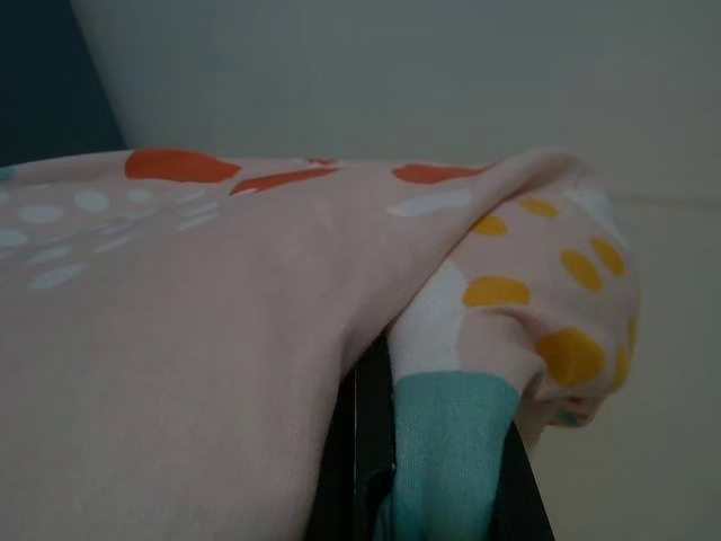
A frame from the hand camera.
Q1. For this image, determine the depth of the spot at pixel <238, 436>. No need to be exact.
A1. 62 millimeters.

Q2. For this image, determine the depth of the spot at pixel <286, 362>. No need to be exact.
A2. 70 millimeters.

Q3. For this image, determine the depth of the spot at pixel <127, 26>. No need to be exact.
A3. 890 millimeters.

Q4. For this image, determine the depth of the spot at pixel <317, 296>. No need to be exact.
A4. 82 millimeters.

Q5. For this image, determine the depth of the spot at pixel <125, 210>. No need to be exact.
A5. 198 millimeters.

Q6. For this image, determine the depth of the spot at pixel <475, 496>. No need to be exact.
A6. 61 millimeters.

